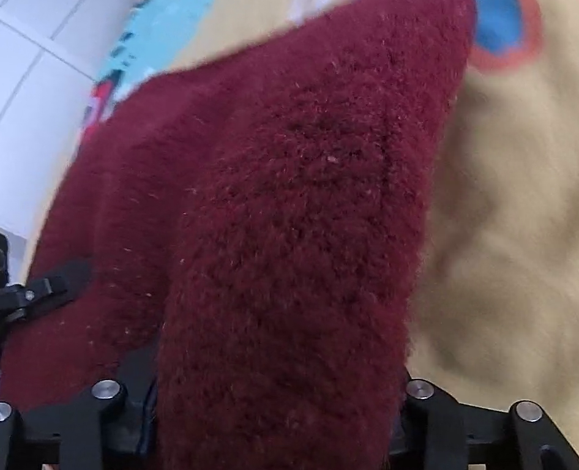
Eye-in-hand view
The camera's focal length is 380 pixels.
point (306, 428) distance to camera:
2.5 inches
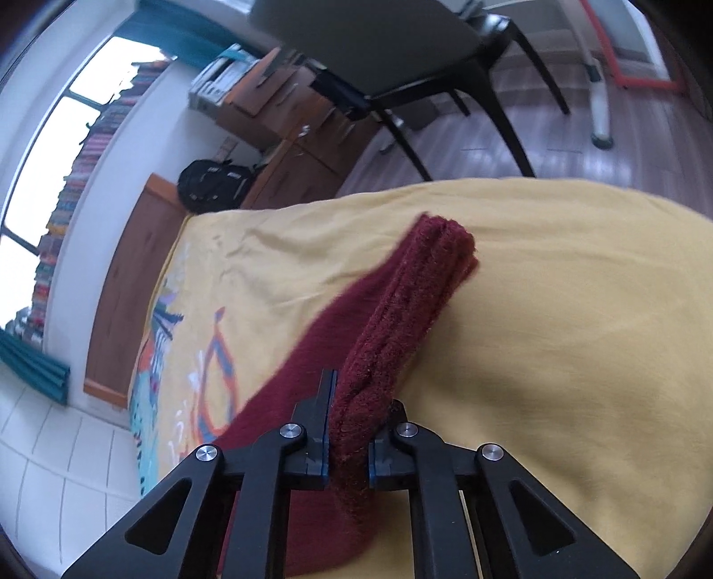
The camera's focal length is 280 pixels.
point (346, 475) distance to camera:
3.1 inches
